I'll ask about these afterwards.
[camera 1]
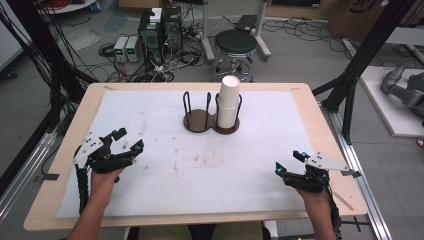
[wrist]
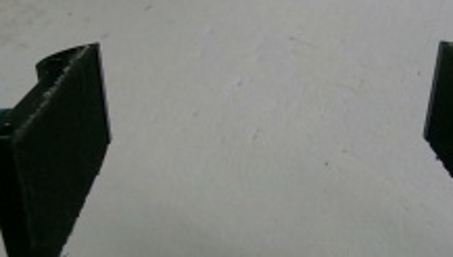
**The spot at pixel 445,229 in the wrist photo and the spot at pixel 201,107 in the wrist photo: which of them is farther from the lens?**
the spot at pixel 201,107 in the wrist photo

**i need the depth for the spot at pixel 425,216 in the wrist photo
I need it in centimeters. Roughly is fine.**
roughly 17 centimetres

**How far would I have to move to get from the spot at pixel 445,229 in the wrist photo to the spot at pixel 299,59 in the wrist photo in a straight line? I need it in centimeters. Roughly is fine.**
roughly 10 centimetres

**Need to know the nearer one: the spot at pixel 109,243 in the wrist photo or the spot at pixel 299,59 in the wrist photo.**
the spot at pixel 109,243 in the wrist photo

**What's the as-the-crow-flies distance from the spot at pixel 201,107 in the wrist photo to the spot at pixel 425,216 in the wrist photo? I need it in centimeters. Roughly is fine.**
roughly 10 centimetres

